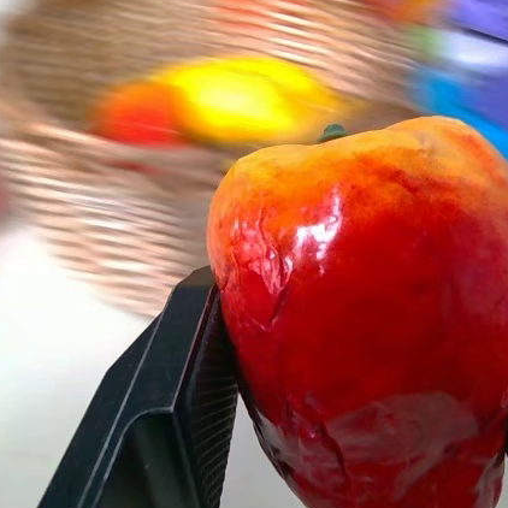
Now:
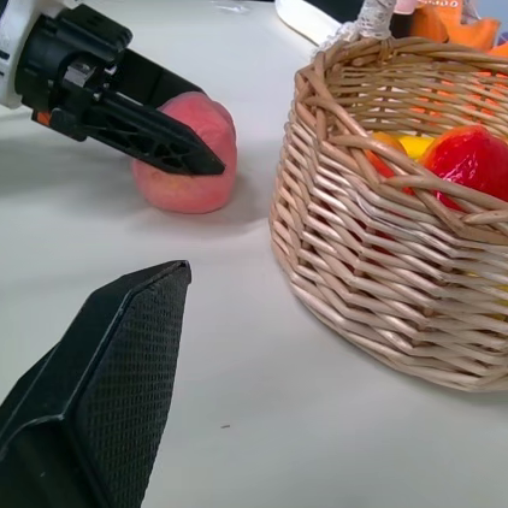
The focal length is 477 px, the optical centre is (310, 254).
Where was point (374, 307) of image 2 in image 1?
hidden
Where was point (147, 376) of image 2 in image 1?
on the gripper
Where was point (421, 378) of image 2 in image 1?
hidden
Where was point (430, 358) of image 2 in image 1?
hidden
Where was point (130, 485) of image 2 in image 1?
on the gripper
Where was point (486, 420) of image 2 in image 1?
hidden
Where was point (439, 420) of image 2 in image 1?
hidden
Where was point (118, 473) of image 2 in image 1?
on the gripper
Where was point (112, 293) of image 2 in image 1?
on the gripper
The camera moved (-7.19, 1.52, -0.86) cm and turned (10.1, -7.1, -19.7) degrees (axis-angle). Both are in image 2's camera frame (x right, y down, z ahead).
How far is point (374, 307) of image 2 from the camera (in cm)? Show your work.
Same point in image 1: hidden, so can't triangulate
Depth ~ 21.0 cm
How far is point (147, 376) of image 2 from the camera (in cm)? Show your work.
Same point in image 1: it moves with the camera, so can't triangulate
Depth ~ 7.7 cm
